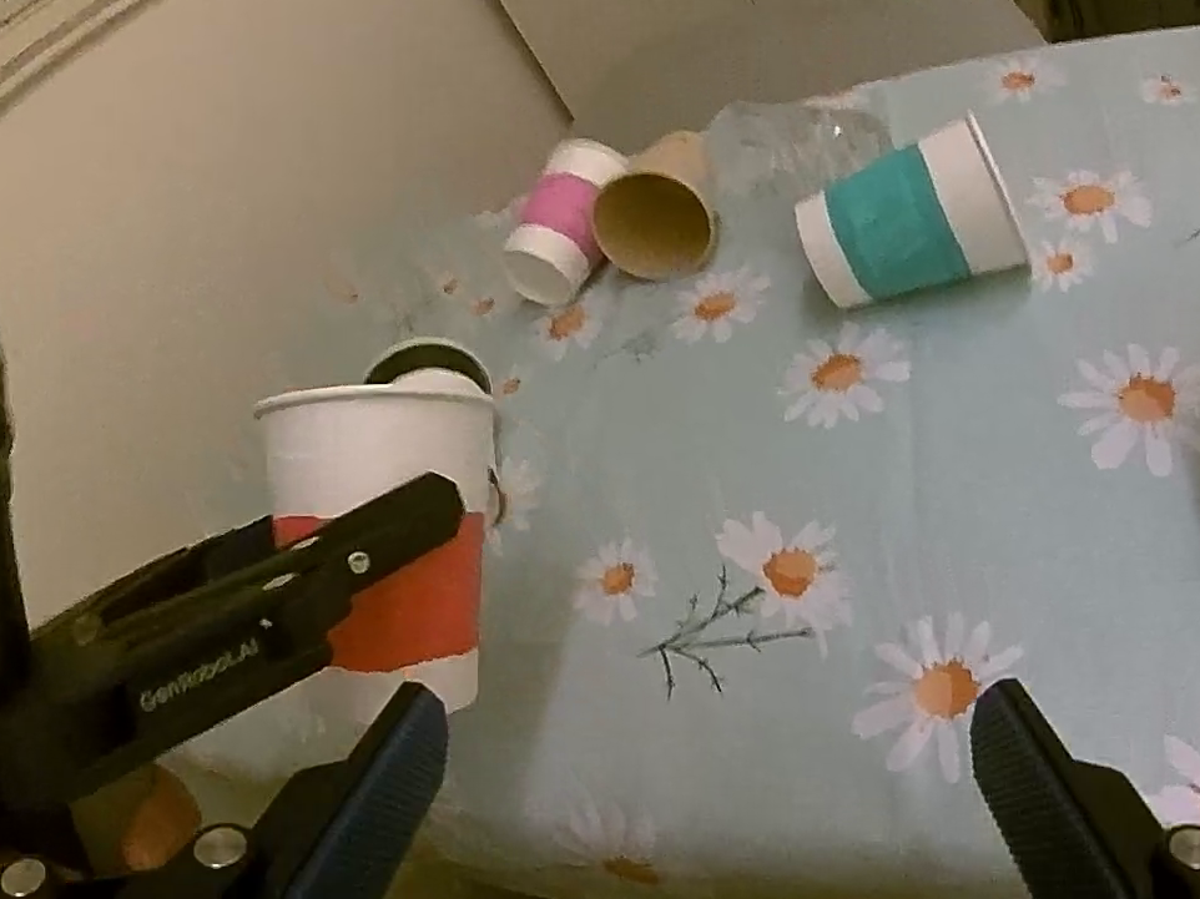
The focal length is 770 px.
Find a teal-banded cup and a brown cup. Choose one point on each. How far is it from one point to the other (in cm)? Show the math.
Teal-banded cup: pixel (923, 220), depth: about 28.9 cm
Brown cup: pixel (653, 220), depth: about 42.7 cm
Gap across the image: about 12.8 cm
Depth gap = 42.7 - 28.9 = 13.8 cm
Straight-line distance = sqrt(gap across the image^2 + depth gap^2) = sqrt(12.8^2 + 13.8^2) = 18.8 cm
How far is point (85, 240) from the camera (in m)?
0.652
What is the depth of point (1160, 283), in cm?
27.6
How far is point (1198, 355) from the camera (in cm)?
24.8
